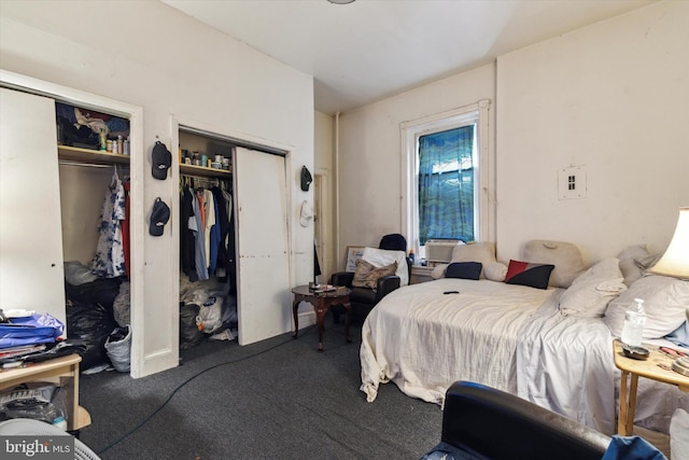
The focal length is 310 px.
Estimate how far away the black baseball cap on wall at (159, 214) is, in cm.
256.1
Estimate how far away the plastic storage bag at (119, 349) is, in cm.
250.6
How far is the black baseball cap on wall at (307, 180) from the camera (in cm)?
375.6
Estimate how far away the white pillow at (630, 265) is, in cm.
251.8
